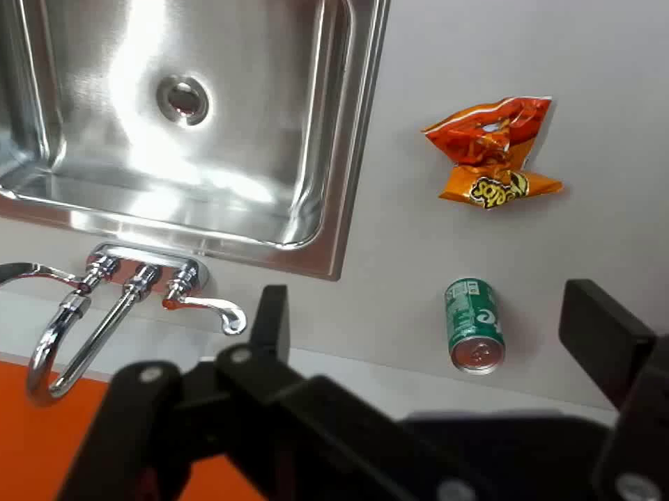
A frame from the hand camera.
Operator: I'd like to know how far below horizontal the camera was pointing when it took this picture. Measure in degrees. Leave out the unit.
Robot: 57
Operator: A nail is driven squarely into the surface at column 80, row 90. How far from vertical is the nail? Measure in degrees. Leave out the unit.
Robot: 3
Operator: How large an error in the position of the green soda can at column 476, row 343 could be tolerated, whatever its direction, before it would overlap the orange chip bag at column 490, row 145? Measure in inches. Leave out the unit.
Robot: 4.9
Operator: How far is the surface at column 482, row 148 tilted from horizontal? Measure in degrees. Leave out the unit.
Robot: 31
